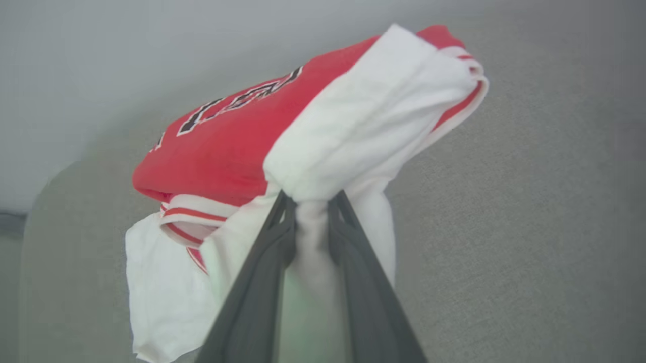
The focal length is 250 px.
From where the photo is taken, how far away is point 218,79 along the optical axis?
48.0cm

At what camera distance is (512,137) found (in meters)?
0.271

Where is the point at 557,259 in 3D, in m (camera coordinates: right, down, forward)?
(0.227, 0.083, 0.224)

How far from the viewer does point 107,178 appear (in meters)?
0.290

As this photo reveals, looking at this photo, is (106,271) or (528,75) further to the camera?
(528,75)

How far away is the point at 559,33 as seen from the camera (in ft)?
1.111

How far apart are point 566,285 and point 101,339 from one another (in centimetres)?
44.5

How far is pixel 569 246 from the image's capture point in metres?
0.228

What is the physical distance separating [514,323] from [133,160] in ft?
1.442

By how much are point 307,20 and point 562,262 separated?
19.72 inches

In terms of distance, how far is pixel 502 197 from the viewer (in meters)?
0.246

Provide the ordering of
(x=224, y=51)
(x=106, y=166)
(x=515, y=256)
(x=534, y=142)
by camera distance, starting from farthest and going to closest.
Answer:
1. (x=224, y=51)
2. (x=106, y=166)
3. (x=534, y=142)
4. (x=515, y=256)

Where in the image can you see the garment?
[226,146]

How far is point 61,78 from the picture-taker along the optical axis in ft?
1.192

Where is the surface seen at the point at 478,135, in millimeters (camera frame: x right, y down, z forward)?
(177, -43, 273)

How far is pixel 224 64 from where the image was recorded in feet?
1.501

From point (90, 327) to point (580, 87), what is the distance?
0.620 meters

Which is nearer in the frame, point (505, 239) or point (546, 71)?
point (505, 239)
